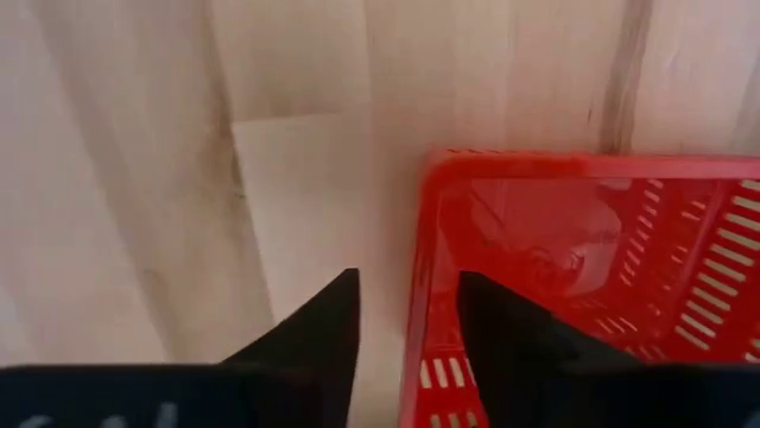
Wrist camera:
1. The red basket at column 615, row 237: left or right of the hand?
right
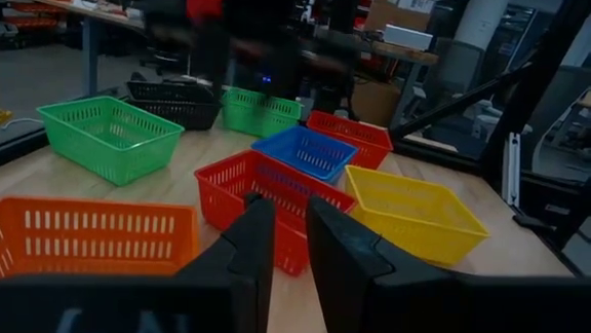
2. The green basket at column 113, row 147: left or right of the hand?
left
